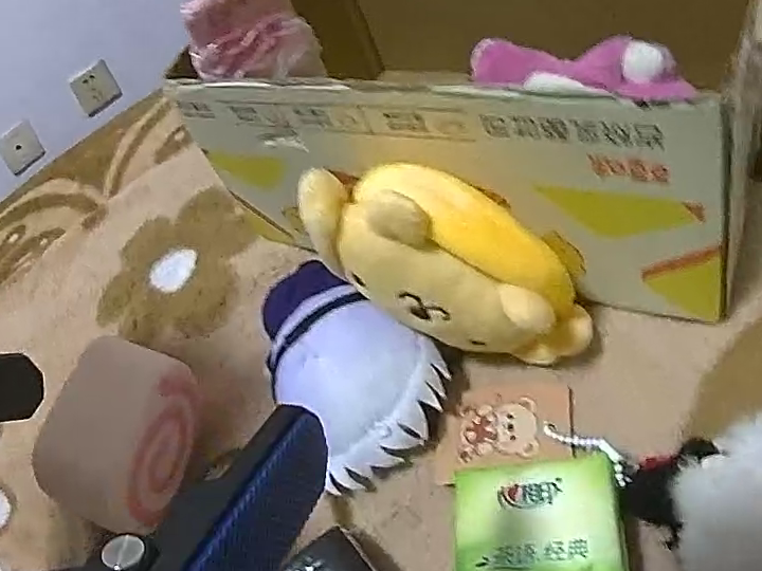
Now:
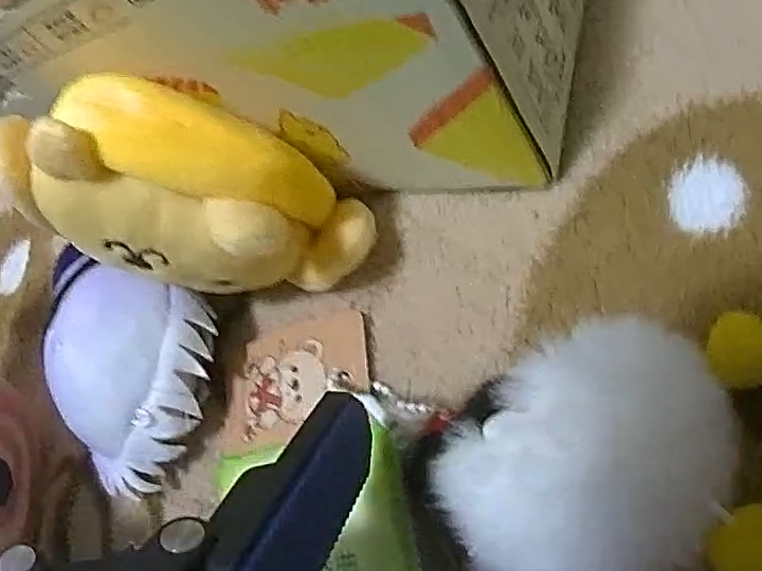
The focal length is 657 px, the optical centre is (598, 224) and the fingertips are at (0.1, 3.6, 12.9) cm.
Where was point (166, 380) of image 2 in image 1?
[409, 404]
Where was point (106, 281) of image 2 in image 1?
[367, 318]
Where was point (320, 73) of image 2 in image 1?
[602, 217]
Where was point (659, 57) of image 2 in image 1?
out of view
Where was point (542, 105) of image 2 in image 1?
[732, 269]
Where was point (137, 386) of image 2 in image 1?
[383, 404]
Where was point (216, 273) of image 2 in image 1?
[479, 335]
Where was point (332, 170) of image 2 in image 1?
[574, 281]
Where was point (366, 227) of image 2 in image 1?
[588, 326]
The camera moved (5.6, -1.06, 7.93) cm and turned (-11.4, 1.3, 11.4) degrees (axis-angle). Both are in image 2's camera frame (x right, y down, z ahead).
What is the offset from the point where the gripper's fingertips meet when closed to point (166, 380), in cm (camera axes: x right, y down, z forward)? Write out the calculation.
In image 1: (409, 404)
Lens distortion: too large to triangulate
Estimated depth ≈ 14.8 cm
Right of the camera ≈ -11.8 cm
Down from the camera ≈ 4.3 cm
From the fingertips = (right, down, depth) - fingertips = (-11.8, 4.3, 14.8) - (0.1, 3.6, 12.9) = (-11.9, 0.7, 1.9) cm
Between the fingers? no
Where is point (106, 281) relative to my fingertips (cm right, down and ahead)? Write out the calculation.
In image 1: (367, 318)
Lens distortion: too large to triangulate
Estimated depth ≈ 14.9 cm
Right of the camera ≈ -14.1 cm
Down from the camera ≈ 1.7 cm
From the fingertips = (right, down, depth) - fingertips = (-14.1, 1.7, 14.9) - (0.1, 3.6, 12.9) = (-14.2, -1.9, 2.0) cm
Between the fingers? no
